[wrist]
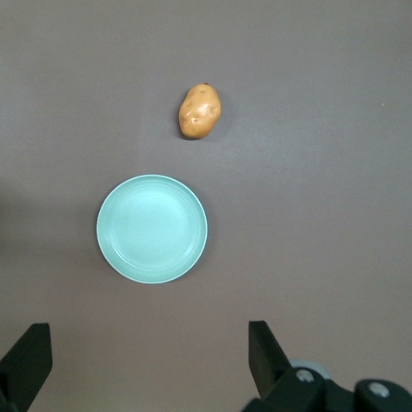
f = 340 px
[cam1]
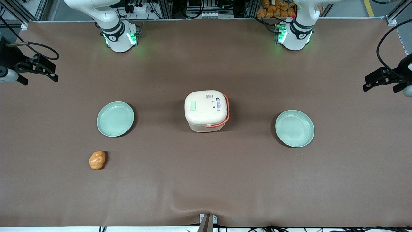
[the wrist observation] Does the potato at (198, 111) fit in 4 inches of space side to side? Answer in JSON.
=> {"value": true}
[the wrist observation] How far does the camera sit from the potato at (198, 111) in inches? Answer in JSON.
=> {"value_in": 21.6}
